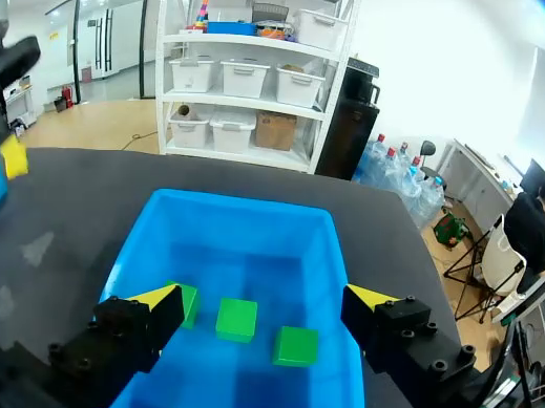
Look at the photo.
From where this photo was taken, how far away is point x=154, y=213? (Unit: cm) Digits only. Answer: 17.9
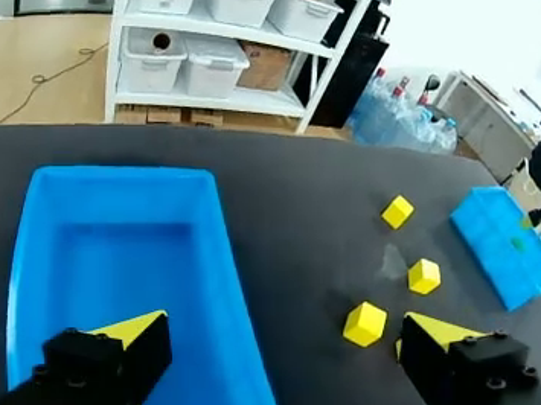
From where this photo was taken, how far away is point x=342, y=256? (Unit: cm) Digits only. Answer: 38.1
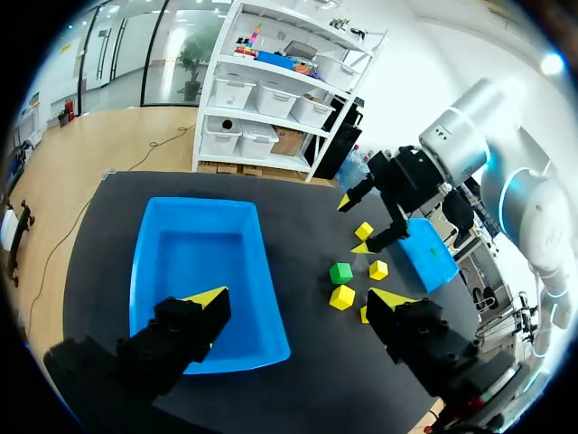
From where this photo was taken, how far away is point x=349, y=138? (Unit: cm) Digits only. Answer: 176.9
